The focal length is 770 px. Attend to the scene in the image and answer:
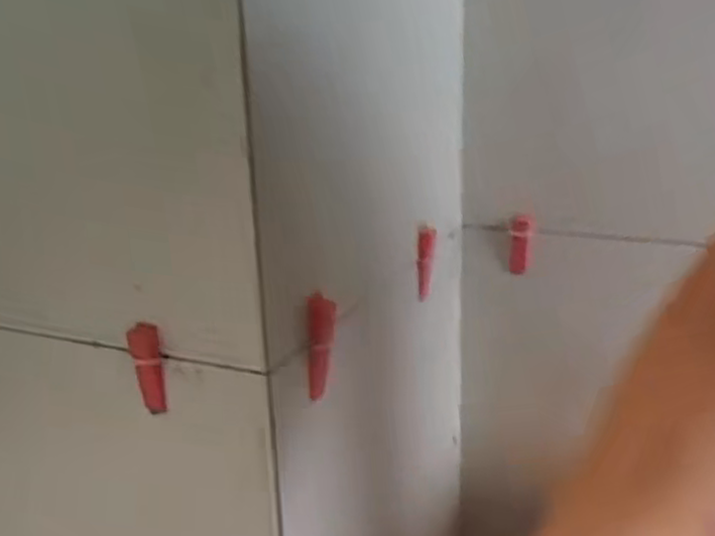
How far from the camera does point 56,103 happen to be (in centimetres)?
57.1

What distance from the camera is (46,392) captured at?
2.417ft

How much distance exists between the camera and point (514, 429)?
1013mm

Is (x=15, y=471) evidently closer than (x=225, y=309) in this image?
No

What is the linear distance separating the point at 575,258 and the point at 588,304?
0.070 m

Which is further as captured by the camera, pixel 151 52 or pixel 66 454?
pixel 66 454

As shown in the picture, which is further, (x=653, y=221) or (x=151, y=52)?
(x=653, y=221)

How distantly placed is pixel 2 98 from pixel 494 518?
0.822 metres

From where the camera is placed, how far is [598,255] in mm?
882

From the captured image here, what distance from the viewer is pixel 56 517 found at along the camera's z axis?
0.766 m

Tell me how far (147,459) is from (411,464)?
36.6 centimetres

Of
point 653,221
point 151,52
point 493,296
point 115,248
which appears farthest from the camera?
point 493,296

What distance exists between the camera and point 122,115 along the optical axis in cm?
58.3

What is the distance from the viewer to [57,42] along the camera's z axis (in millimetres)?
532

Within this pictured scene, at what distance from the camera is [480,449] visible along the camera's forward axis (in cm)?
102.5

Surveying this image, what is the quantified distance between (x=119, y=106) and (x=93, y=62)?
40 millimetres

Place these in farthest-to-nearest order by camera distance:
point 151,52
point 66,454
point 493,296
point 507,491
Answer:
point 507,491 > point 493,296 > point 66,454 > point 151,52

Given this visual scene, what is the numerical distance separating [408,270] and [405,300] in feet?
0.146

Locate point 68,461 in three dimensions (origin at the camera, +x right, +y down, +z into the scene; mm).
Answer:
(-278, 187, 759)

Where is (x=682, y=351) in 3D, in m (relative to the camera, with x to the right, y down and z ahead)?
(0.136, 0.035, 0.319)

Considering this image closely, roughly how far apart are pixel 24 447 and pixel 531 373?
1.921ft

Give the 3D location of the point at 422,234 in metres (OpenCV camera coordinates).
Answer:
(0.068, -0.035, 0.806)

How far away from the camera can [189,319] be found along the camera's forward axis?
695mm
